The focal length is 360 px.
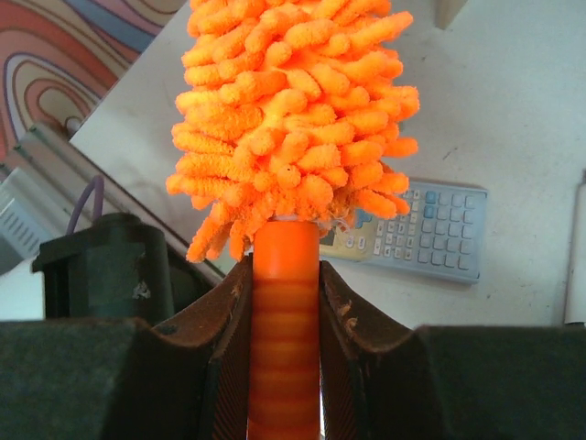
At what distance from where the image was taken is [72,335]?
34 mm

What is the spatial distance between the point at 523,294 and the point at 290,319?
26.2 cm

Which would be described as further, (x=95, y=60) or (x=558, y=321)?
(x=95, y=60)

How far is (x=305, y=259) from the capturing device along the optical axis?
0.118 meters

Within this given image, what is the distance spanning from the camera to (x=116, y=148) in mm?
422

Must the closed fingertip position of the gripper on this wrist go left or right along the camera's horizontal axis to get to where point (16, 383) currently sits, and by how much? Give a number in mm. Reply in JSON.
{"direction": "left", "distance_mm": 22}

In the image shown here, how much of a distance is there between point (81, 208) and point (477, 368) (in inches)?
16.98

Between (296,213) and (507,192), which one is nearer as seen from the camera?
(296,213)

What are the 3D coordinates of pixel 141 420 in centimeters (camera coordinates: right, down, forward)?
(-1.7, 2.2, 4.1)

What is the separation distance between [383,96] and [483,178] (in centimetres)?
24.6

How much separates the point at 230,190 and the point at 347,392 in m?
0.071

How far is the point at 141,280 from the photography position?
0.224m

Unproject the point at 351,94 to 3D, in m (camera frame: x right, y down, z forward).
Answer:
(0.019, -0.041, 0.115)

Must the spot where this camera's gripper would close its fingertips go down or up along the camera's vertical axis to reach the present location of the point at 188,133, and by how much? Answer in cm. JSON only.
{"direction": "up", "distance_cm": 4.7}

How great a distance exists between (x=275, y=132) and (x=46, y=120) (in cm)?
48.9

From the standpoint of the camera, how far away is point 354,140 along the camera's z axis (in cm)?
11.7

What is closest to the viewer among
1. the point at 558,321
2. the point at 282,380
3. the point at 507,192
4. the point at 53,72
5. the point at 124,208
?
the point at 282,380

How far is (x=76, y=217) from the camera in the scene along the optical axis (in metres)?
0.388

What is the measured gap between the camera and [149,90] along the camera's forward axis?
17.09 inches

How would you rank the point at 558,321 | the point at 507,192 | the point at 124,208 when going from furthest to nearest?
the point at 124,208 → the point at 507,192 → the point at 558,321

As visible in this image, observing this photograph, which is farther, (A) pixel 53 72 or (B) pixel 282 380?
(A) pixel 53 72

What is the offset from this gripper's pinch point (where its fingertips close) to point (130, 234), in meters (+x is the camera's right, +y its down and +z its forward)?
(-0.102, -0.011, 0.081)

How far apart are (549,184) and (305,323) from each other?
0.301 metres

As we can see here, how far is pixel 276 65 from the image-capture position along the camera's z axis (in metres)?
0.116

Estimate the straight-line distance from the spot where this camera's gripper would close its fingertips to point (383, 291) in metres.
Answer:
0.189

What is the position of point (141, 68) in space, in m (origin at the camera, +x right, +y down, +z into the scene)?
(-0.187, -0.193, 0.447)

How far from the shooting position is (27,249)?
408 millimetres
